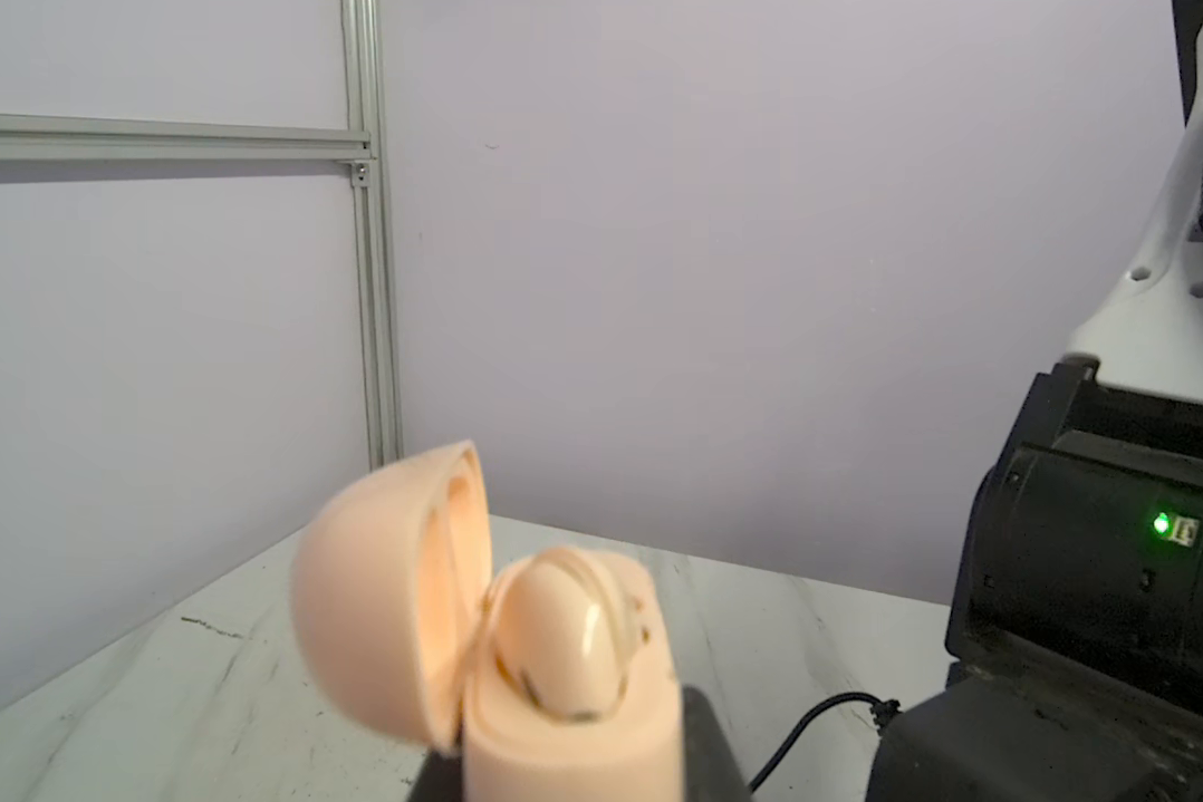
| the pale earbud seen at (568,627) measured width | 1.3 centimetres. |
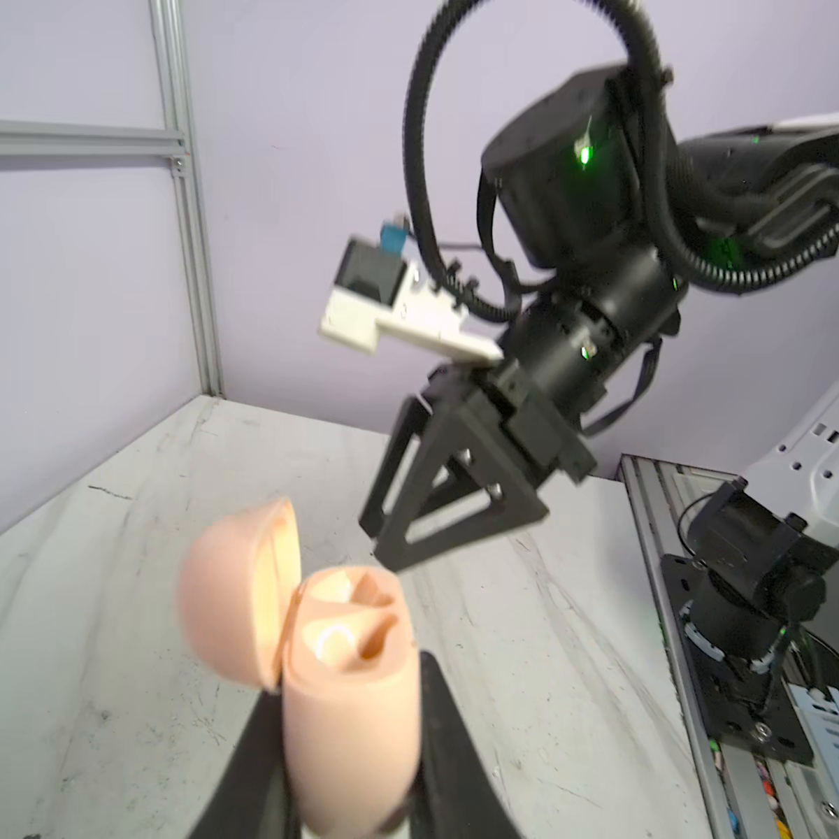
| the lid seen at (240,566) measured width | 1.8 centimetres. |
